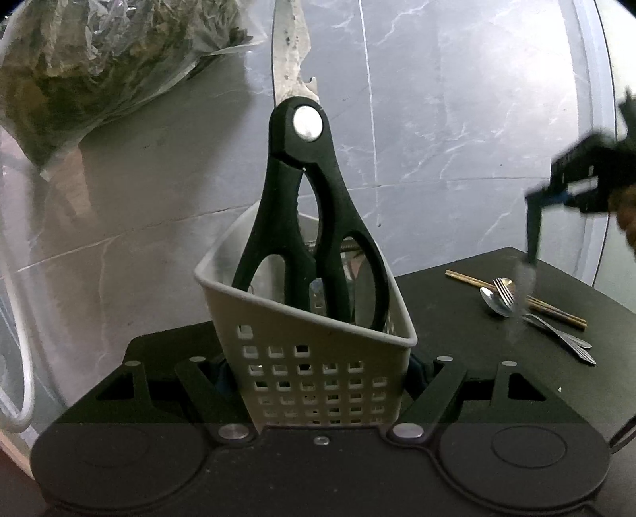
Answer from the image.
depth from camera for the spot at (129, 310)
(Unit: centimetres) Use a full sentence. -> The spot at (129, 310) lies at roughly 33.9cm from the camera.
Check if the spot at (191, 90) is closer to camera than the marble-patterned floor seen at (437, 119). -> Yep
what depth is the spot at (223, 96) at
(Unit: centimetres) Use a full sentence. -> The spot at (223, 96) appears at a camera distance of 28.1cm.
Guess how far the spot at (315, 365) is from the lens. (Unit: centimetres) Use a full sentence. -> Looking through the camera, the spot at (315, 365) is about 10.5cm away.
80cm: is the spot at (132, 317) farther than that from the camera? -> Nope
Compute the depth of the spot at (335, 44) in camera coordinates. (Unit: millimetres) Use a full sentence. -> The spot at (335, 44) is at a depth of 289mm.
